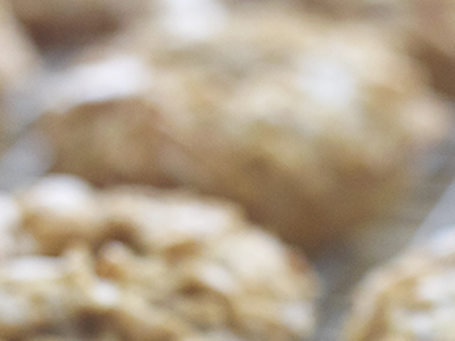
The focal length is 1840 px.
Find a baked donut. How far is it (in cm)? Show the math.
Position in the image: (252, 121)
Endpoints: (51, 105), (445, 133)
Size in the image = sqrt((445 - 51)^2 + (133 - 105)^2) = 395 px
Actual size ≈ 7.8 cm
Depth = focal length * actual size / size in the image = 1840 * 7.8 / 395 = 36.3 cm
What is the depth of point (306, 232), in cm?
36.1
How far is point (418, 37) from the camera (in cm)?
41.2
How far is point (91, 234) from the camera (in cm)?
31.5
